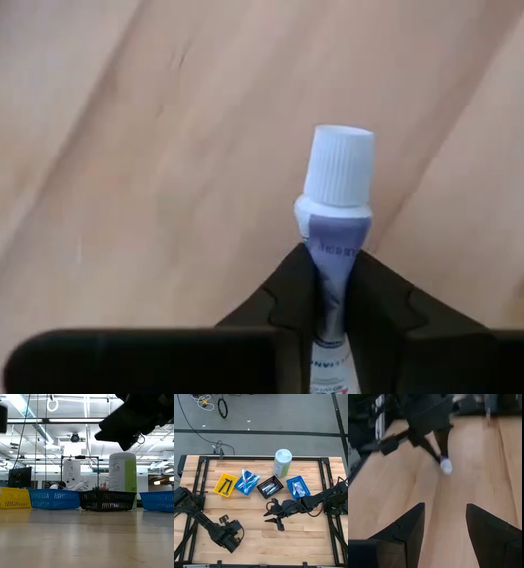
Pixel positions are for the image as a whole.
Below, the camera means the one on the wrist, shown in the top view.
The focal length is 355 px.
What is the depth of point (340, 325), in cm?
9.3
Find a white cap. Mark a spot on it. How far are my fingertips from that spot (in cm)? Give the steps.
Where the fingertips would meet: at (328, 262), depth ≈ 11.0 cm
White cap: at (338, 164), depth ≈ 8.5 cm
Ahead = object depth - fingertip depth = 8.5 - 11.0 = -2.5 cm
Right of the fingertips ≈ 0.0 cm
Down from the fingertips ≈ -2.8 cm
Straight-line distance = √(ahead² + right² + down²) = √((-2.5)² + 0.0² + (-2.8)²) = 3.8 cm
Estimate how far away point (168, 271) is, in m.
0.140
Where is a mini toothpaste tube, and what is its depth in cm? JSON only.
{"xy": [332, 243], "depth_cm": 8.6}
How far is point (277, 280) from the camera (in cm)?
7.9
